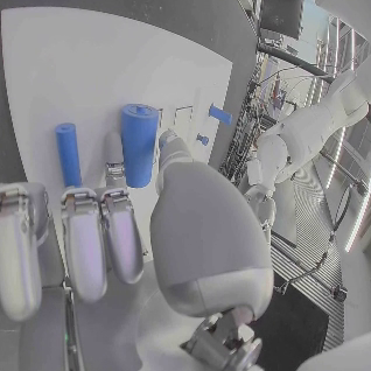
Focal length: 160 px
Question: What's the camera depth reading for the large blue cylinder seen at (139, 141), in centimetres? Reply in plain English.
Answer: Somewhere near 12.3cm.

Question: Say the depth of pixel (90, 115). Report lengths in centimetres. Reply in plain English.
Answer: About 10.1cm.

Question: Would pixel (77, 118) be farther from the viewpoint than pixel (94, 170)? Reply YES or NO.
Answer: NO

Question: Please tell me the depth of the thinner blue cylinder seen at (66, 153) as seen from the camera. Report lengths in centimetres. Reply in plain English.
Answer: That's 8.3cm.

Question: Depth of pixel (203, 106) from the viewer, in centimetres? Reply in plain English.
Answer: It's about 26.2cm away.

